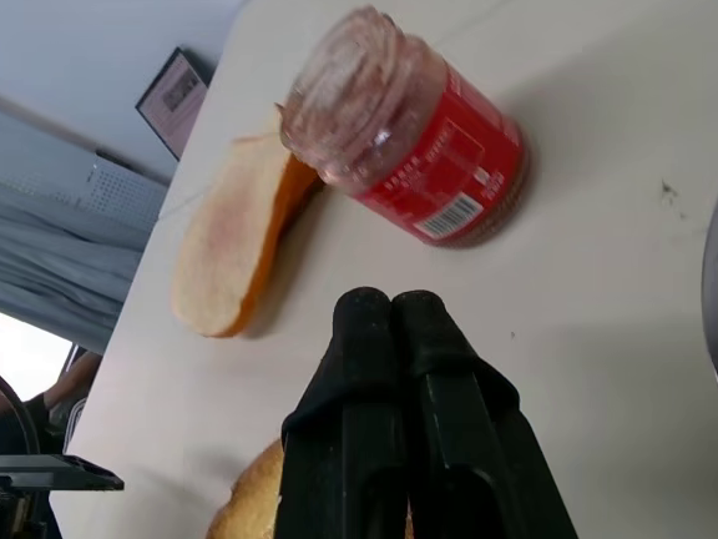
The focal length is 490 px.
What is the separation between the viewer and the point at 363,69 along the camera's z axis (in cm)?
15.9

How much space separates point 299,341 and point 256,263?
0.180 ft

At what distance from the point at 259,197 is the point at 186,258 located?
8.9cm

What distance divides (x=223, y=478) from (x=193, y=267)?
0.467 feet

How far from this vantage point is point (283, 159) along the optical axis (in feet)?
0.97

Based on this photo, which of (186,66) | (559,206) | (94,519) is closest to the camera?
(559,206)

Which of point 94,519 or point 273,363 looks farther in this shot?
point 94,519

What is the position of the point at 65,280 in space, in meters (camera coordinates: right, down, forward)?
(-0.828, 0.030, 1.340)

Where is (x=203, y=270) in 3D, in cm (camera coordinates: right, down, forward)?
(-10.7, 0.0, 33.2)

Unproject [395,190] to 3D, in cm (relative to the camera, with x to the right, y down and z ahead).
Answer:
(1.3, -2.8, 17.3)

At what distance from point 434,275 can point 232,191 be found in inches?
6.97

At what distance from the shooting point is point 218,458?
0.977 ft

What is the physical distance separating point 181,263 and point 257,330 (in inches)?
3.37

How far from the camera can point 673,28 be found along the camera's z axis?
17.1 centimetres

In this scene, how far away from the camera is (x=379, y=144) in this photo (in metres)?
0.16

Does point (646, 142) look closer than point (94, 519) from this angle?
Yes

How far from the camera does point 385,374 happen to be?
0.07 meters

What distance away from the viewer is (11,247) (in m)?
1.26

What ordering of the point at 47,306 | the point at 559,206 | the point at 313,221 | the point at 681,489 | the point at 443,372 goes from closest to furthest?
the point at 443,372 < the point at 681,489 < the point at 559,206 < the point at 313,221 < the point at 47,306

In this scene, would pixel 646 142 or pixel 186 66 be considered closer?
pixel 646 142

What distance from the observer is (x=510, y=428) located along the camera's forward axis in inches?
2.62

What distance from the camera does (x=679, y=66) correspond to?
0.539ft

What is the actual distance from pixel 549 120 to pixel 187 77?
0.95 m
